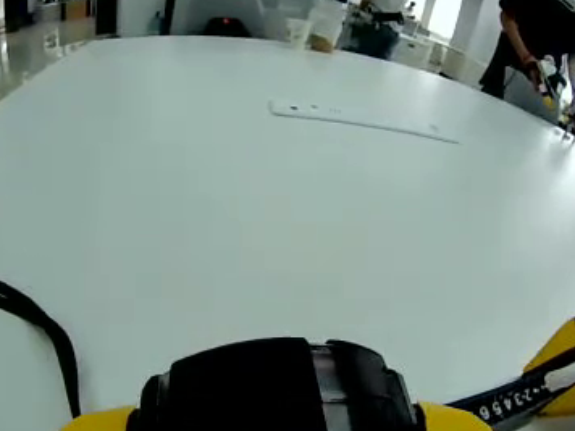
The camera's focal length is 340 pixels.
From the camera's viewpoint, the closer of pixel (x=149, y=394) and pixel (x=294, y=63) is pixel (x=149, y=394).
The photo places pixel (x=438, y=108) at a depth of 0.63 meters.
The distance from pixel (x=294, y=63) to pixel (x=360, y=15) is 2.42 meters.
